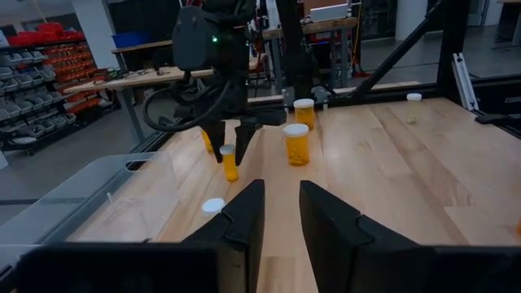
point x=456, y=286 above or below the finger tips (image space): below
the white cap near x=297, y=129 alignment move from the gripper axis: right by 2.0 inches / down by 2.8 inches
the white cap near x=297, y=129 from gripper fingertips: 14.1 inches
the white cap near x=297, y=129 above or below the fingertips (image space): above
